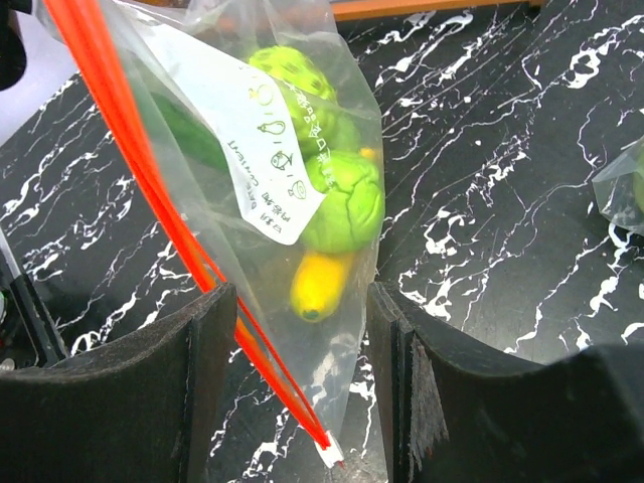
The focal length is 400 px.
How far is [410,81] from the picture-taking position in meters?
0.39

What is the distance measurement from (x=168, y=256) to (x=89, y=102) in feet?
0.98

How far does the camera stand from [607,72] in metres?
0.33

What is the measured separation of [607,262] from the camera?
28.2 centimetres

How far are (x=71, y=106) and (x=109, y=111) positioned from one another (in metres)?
0.55

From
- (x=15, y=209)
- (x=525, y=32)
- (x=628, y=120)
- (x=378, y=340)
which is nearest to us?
(x=378, y=340)

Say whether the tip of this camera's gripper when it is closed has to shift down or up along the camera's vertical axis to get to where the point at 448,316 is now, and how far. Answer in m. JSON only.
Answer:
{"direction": "down", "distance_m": 0.038}

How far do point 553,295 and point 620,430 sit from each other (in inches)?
11.38

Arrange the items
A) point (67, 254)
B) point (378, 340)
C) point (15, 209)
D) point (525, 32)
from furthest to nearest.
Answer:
1. point (15, 209)
2. point (67, 254)
3. point (525, 32)
4. point (378, 340)

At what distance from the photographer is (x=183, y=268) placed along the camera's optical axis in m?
0.39

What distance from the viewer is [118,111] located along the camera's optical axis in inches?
4.28

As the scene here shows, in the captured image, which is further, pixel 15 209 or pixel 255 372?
pixel 15 209

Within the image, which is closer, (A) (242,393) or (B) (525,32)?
(A) (242,393)

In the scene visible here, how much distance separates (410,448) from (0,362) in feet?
1.62

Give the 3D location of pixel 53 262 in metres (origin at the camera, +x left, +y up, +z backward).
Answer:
(0.310, -0.019, -0.451)

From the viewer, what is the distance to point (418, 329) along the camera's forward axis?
9.4 cm

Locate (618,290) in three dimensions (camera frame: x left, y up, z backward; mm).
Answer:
(-207, -31, -273)

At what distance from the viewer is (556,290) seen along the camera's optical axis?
285 millimetres

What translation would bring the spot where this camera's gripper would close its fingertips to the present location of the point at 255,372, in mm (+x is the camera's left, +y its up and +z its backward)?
(49, -91, -183)

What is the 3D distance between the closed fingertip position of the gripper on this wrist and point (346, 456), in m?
0.20

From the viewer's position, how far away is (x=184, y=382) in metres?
0.09

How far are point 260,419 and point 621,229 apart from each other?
0.31 m

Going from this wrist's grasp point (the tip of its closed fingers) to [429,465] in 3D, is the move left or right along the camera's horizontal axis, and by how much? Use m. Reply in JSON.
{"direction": "right", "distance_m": 0.029}

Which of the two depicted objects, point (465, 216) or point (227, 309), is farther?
point (465, 216)

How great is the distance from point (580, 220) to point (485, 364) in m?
0.28

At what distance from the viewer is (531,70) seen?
1.162ft

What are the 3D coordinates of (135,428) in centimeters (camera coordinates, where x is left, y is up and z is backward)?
(3.1, -3.0, -6.5)
